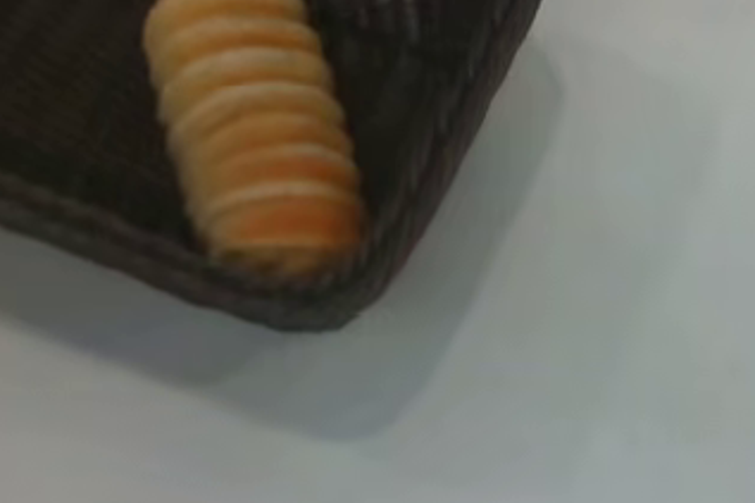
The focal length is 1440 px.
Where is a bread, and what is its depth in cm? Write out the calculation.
Pixel: (251, 115)
Edges: (166, 146), (338, 95)
Apparent span = √((338 - 166)² + (146 - 95)²) = 179 px
Actual span ≈ 6.3 cm
Distance = focal length × actual span / apparent span = 1440 × 6.3 / 179 = 50.7 cm
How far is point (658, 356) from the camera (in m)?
0.543
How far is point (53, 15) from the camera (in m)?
0.589
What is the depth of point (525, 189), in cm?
57.2
